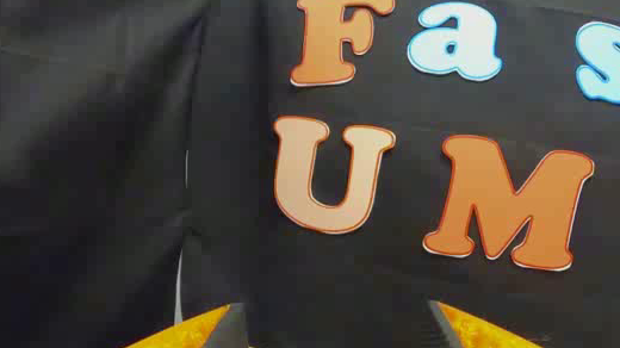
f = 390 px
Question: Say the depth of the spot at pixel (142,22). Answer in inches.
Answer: approx. 35.3 inches

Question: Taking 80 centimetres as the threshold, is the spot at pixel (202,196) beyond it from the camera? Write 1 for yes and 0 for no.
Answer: 1

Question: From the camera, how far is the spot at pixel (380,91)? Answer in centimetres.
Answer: approx. 91.5 centimetres

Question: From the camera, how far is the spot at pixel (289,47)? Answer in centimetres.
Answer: approx. 103.0 centimetres

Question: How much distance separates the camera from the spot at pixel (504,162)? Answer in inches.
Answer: approx. 30.8 inches

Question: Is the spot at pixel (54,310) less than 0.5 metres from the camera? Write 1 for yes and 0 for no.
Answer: 0

